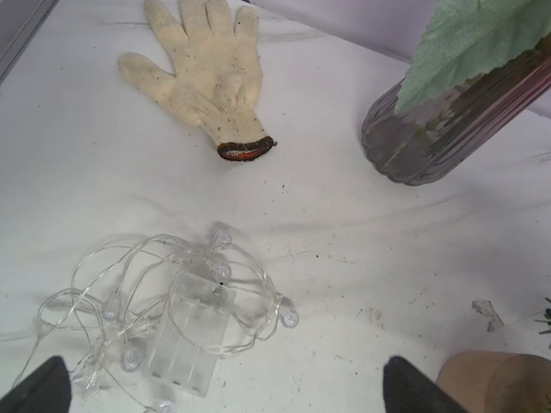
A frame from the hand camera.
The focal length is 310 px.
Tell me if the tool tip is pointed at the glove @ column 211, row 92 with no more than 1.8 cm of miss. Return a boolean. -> false
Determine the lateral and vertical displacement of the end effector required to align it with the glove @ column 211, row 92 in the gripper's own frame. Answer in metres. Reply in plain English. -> The sideways and vertical offset from the gripper's axis to the glove @ column 211, row 92 is 0.021 m to the left and 0.030 m up.
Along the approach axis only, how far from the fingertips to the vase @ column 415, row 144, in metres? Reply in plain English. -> The remaining forward travel before the fingers are even with the vase @ column 415, row 144 is 0.223 m.
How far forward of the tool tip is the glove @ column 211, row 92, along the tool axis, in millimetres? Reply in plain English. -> The along-axis distance from the fingertips to the glove @ column 211, row 92 works out to 287 mm.
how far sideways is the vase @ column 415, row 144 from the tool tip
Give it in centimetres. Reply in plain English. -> In the left-right direction, the vase @ column 415, row 144 is displaced from the claw by 17.6 cm to the right.
